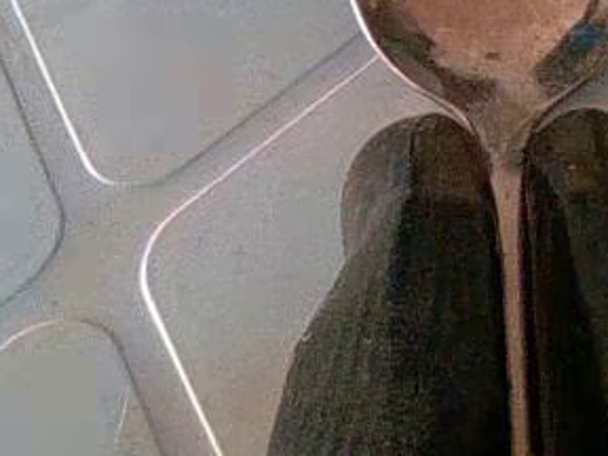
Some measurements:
The segment joining the surface at (167, 438) and the surface at (345, 55) has a length of 0.055 m.
Looking at the surface at (222, 397) and the surface at (231, 36), what sits nearer the lens is the surface at (222, 397).
The distance from the camera to the surface at (345, 55) is 0.121 m.
Comparing the surface at (336, 17) and the surface at (410, 193), the more distant object is the surface at (336, 17).
